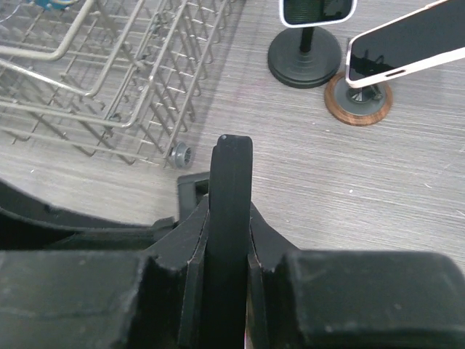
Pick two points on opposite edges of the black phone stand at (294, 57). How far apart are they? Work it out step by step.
Physical size ≈ 10.7 cm
Edges: (268, 57), (341, 57)
Apparent size = 341 - 268 = 73 px
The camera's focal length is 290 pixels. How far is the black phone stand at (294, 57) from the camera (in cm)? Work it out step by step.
Distance from the camera = focal length × physical size / apparent size = 290 × 10.7 / 73 = 42.5 cm
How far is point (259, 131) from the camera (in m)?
0.41
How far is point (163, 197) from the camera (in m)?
0.39
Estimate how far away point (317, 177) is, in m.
0.38
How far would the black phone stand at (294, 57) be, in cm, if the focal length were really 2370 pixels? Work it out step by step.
Distance from the camera = focal length × physical size / apparent size = 2370 × 10.7 / 73 = 347.4 cm
